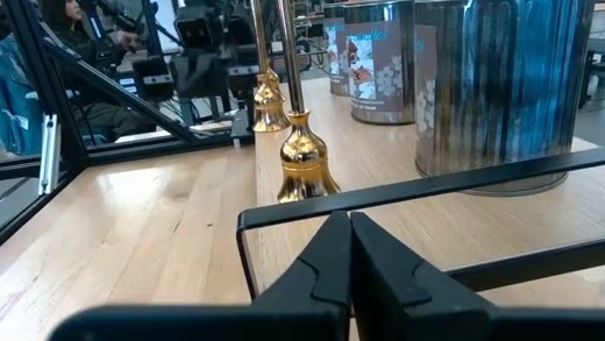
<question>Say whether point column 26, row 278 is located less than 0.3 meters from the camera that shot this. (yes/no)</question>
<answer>no</answer>
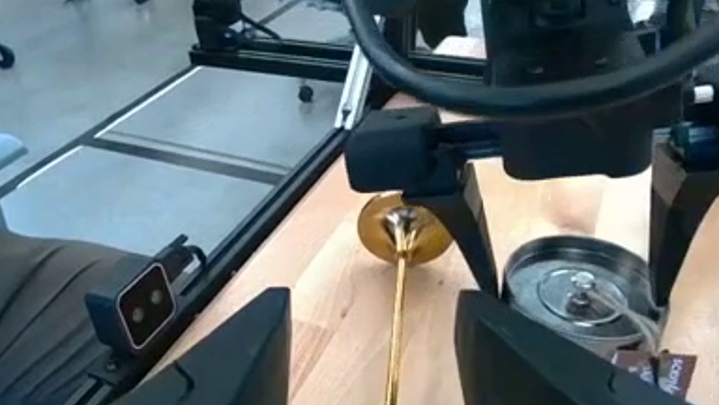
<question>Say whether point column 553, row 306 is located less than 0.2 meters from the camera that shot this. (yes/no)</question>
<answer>no</answer>
